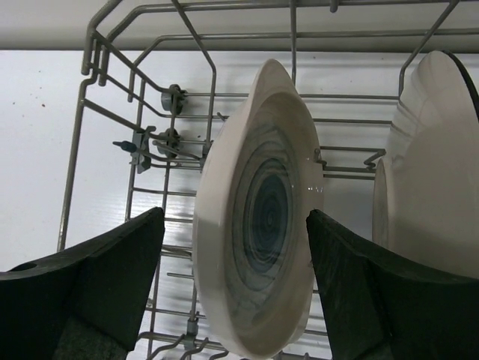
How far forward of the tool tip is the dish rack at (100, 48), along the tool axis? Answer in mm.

138 millimeters.

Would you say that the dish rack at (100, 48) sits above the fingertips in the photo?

Yep.

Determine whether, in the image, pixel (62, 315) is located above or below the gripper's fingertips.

Below.

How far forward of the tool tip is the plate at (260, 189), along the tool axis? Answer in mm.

35 millimeters.

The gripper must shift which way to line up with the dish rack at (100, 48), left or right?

Left.

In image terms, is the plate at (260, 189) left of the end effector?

Nope.

